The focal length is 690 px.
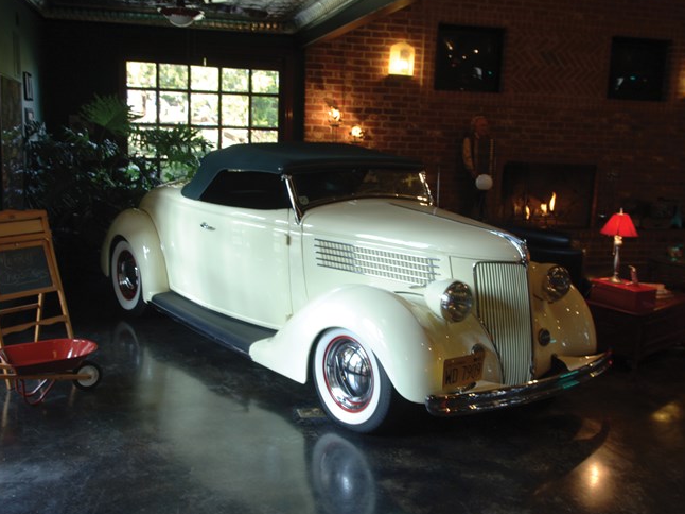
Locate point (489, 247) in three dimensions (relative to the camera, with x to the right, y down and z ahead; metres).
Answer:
(0.79, -0.05, 3.68)

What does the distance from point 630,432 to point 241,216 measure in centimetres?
272

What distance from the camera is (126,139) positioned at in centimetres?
749

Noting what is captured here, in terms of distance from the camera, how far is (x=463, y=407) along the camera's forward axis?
3.21m

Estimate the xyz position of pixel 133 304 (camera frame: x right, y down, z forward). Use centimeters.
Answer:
(-173, 39, 569)

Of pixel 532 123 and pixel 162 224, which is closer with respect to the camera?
pixel 162 224

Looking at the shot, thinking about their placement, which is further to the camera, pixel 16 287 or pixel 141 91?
pixel 141 91

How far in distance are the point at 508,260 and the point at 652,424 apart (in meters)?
1.28

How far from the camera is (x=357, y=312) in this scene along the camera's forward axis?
347 cm

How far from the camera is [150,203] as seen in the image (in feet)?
18.6

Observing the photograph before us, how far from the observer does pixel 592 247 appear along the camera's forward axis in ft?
30.8

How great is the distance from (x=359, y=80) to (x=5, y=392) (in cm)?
582

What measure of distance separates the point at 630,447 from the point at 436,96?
6.06 metres

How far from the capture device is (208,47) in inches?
334

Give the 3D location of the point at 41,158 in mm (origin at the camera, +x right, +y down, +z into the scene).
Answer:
(-2940, -959, 6758)

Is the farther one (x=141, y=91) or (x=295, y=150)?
(x=141, y=91)

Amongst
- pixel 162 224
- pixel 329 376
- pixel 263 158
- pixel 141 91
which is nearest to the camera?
pixel 329 376

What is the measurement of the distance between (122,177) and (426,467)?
4995mm

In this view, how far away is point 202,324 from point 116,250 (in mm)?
1582

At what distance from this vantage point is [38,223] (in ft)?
14.1

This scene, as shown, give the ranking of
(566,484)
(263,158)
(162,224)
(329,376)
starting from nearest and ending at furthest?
(566,484) < (329,376) < (263,158) < (162,224)

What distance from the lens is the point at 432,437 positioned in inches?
142

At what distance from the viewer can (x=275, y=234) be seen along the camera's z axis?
441cm
